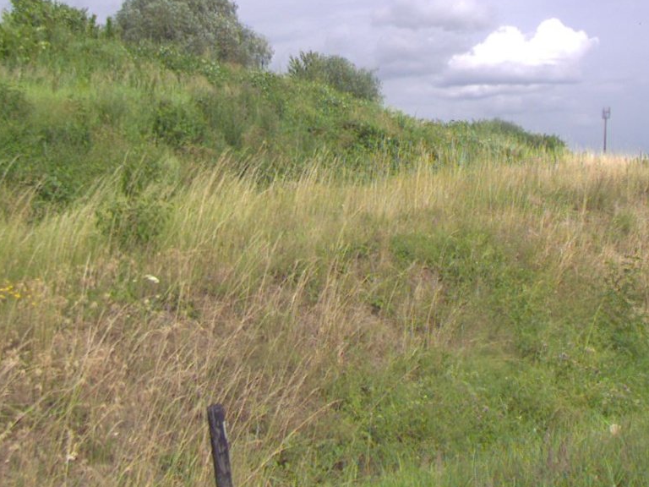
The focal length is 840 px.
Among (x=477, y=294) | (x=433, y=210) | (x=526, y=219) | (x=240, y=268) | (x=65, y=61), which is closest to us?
(x=240, y=268)

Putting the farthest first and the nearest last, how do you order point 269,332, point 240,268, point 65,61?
point 65,61 > point 240,268 > point 269,332

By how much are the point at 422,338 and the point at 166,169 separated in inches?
280

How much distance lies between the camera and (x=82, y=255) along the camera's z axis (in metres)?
7.33

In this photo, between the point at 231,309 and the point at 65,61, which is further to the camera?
the point at 65,61

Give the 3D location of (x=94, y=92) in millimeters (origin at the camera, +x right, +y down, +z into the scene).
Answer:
(-4520, -2841, 16216)

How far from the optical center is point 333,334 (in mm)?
7133

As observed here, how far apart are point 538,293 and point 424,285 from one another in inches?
62.9

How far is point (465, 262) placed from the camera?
30.2ft

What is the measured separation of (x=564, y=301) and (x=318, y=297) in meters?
3.51

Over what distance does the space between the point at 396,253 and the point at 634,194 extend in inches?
338

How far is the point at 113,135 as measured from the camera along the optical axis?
15.0 m

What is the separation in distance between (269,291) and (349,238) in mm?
1658

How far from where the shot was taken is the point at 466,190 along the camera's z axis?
14679 millimetres

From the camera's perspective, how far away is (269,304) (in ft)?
23.3

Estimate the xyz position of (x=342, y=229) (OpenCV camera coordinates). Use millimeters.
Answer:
(197, -148, 9041)

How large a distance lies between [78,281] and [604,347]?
5036 millimetres

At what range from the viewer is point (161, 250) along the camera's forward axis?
6.81 metres

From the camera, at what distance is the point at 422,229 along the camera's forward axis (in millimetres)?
9620

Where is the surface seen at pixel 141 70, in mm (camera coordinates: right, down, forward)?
(-4792, -4351, 21713)

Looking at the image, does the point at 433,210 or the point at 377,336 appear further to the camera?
the point at 433,210

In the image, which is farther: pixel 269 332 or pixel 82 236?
pixel 82 236

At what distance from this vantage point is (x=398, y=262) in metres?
8.89
